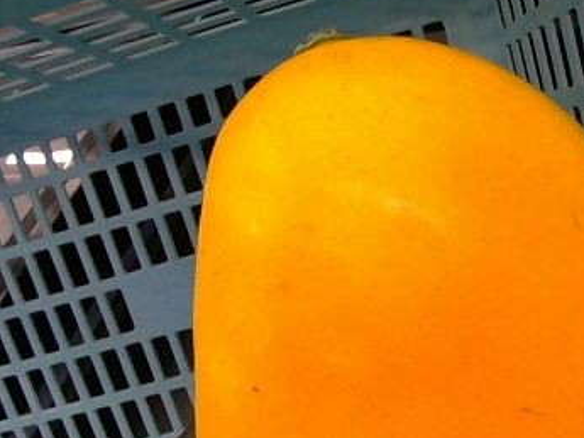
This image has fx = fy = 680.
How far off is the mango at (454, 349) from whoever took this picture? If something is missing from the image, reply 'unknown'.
Around 2.5 in.
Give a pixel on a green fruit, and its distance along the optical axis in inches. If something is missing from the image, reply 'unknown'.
unknown
